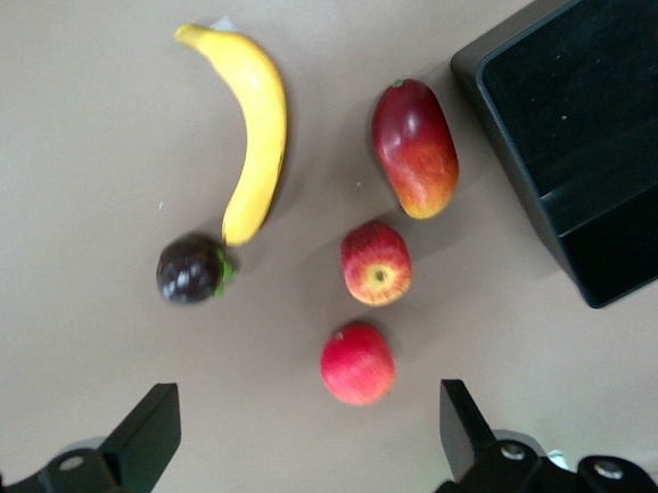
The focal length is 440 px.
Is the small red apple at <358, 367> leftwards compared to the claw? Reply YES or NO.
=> NO
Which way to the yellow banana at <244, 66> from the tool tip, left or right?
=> left
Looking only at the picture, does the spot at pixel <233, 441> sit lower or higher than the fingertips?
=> lower
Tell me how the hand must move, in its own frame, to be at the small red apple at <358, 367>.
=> right 1.1 inches / down 4.0 inches / forward 10.3 inches
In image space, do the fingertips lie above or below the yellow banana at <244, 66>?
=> below
